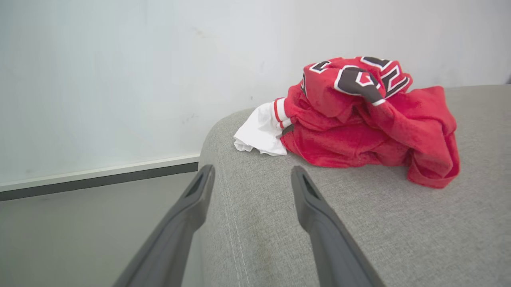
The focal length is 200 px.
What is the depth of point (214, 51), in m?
0.476
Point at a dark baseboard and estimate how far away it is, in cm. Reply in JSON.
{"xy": [96, 181], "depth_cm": 60.9}
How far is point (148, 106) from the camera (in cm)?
51.5
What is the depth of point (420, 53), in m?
0.618
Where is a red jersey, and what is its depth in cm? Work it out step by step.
Location: (359, 120)
Edge pixels: (366, 164), (386, 60)
Size in pixels = sqrt((386 - 366)^2 + (164 - 60)^2) = 106 px
Physical size ≈ 9.3 cm
Depth = focal length * physical size / size in pixels = 200 * 9.3 / 106 = 17.5 cm
